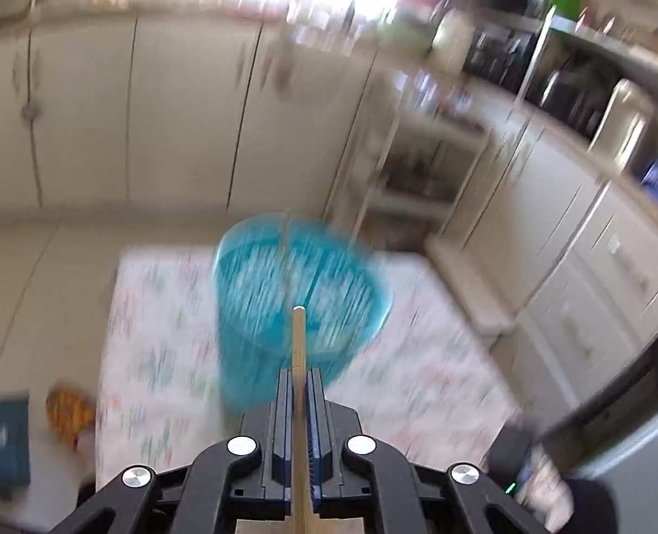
### Judging by depth only, is pixel <470, 42> nearer to the viewer than pixel <472, 444>? Write 1 for yes and 0 for no.
0

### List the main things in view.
gripper, wooden stick, blue bin, table, cabinets, rack, countertop

### Quick one: depth of the floral tablecloth seen at <153, 332>? In millimetres, please.
Approximately 336 millimeters.

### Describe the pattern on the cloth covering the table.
pink and green floral print on white

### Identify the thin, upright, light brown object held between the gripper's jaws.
It looks like a wooden stick or handle.

### Give me the range from the camera to pixel <448, 46>. In millimetres, please.
Approximately 1006 millimeters.

### how much further is pixel <281, 216> than the teal basket seen at <302, 288> from the cam
In millimetres, please.
Approximately 961 millimeters.

